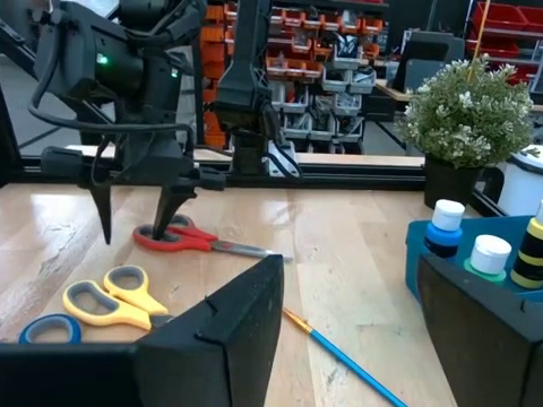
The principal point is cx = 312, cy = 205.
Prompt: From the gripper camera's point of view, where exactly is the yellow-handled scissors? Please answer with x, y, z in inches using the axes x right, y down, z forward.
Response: (-6.4, 3.5, 12.9)

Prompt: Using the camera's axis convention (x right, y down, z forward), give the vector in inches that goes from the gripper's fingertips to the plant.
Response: (7.5, -5.0, 14.6)

